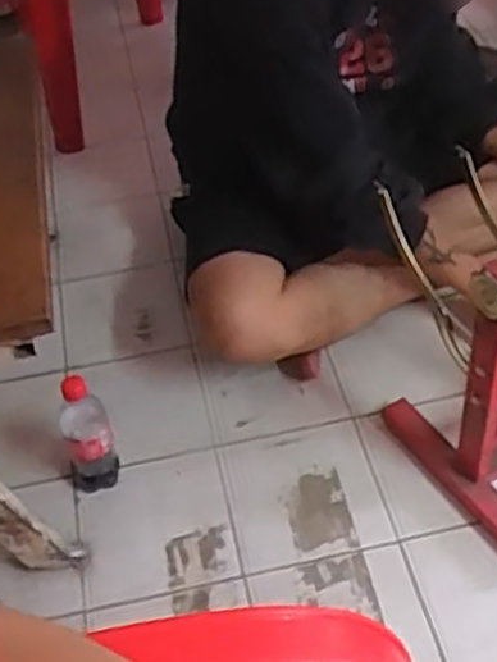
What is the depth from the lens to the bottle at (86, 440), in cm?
115.9
